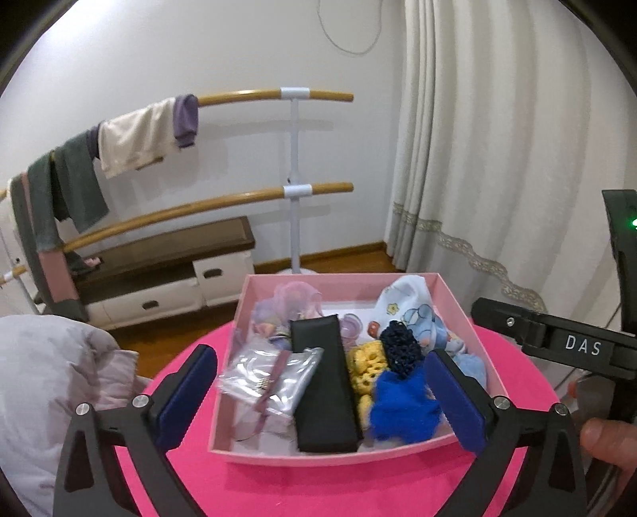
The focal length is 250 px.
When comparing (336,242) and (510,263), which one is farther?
(336,242)

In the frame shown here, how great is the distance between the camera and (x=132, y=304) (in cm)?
83.5

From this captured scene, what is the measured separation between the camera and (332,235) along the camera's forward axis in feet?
4.73

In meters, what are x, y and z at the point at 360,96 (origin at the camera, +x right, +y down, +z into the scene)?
(0.227, -0.825, 0.974)

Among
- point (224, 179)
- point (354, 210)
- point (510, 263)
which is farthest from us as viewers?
point (354, 210)

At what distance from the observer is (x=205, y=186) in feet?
3.33

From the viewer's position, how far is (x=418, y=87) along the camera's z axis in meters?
0.98

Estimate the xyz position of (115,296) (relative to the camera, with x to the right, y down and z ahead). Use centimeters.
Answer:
(-83.1, 12.2, 78.3)

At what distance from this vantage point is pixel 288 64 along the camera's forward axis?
784mm

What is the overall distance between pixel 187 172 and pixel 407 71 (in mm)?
1220

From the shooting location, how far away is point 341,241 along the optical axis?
4.902 feet

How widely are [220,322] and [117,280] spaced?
545 mm

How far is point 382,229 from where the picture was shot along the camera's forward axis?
1.54 meters

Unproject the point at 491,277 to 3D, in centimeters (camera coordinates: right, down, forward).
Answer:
(81.1, 4.6, 91.7)

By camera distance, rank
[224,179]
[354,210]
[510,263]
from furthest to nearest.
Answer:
[354,210]
[224,179]
[510,263]

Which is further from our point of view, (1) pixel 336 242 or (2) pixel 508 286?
(1) pixel 336 242

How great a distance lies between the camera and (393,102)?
40.69 inches

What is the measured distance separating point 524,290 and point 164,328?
1.63 metres

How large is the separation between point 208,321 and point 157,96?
1.05m

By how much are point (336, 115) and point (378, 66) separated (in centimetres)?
36.9

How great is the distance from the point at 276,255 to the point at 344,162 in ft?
2.03

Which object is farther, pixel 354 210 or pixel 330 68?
pixel 354 210

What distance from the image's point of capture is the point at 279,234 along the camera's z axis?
128.1 cm
